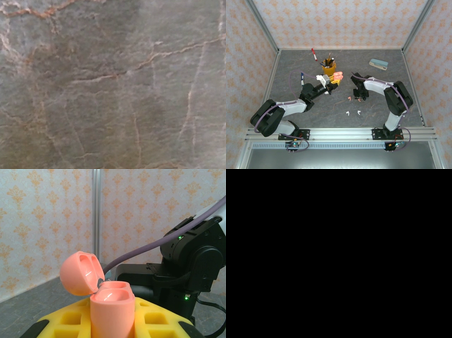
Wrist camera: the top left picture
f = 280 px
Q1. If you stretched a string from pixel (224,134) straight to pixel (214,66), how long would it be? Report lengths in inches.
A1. About 0.8 in.

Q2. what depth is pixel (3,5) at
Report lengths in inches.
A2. About 2.6 in.

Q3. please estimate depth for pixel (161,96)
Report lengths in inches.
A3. About 3.1 in.

